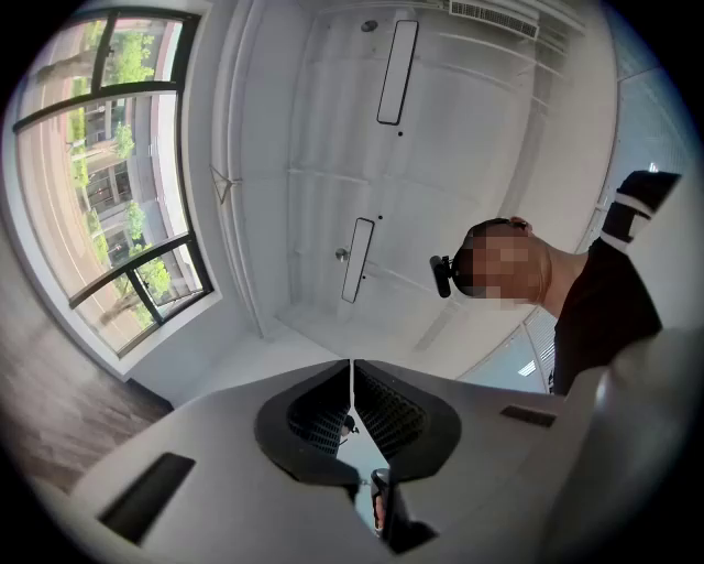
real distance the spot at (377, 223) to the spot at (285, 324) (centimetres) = 243
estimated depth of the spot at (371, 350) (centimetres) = 289
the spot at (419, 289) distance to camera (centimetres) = 231
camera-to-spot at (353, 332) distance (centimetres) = 315
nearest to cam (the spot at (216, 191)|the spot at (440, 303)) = spot at (216, 191)
